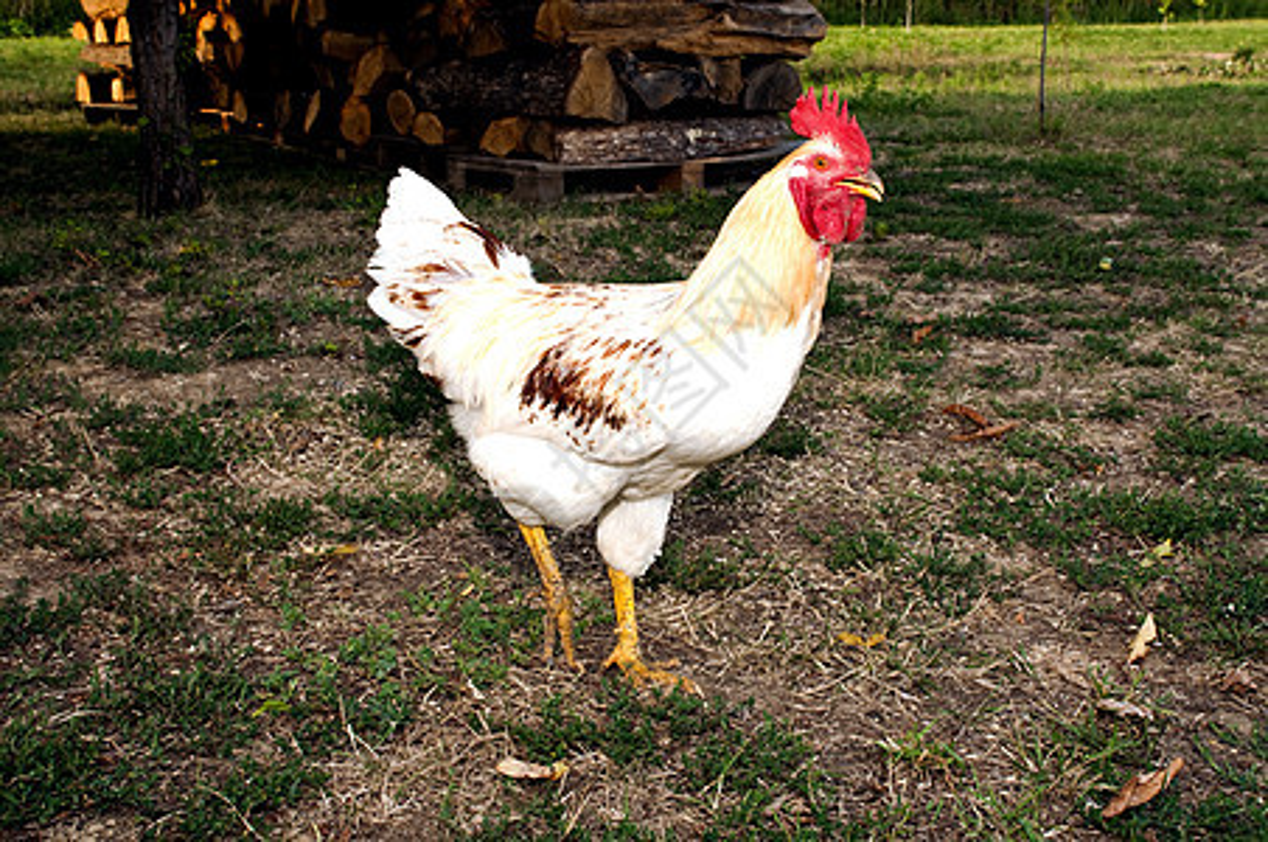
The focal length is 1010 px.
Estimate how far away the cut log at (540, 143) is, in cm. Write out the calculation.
Edges: (542, 120), (541, 159)
Real size: about 31.8 cm
Apparent size = sqrt((542 - 541)^2 + (159 - 120)^2) = 39 px
Distance from the camera = focal length * real size / apparent size = 1010 * 31.8 / 39 = 823.5 cm
